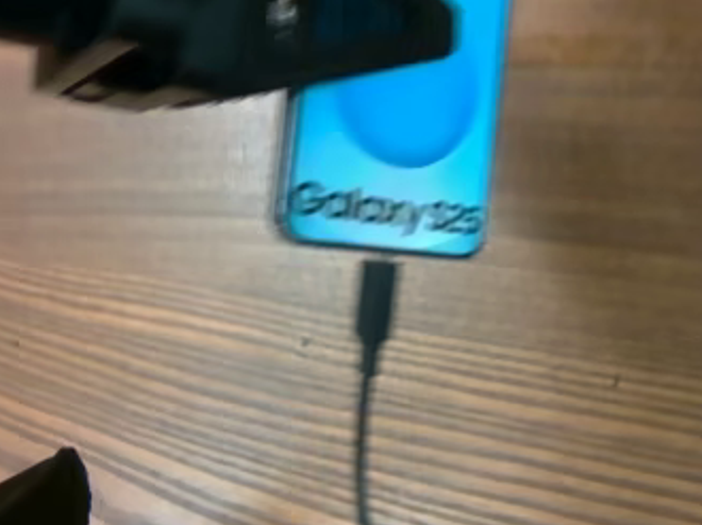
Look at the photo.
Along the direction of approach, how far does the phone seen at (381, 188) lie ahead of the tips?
0.113m along the approach axis.

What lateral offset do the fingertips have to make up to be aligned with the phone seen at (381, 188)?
Best guess: 0.012m left.

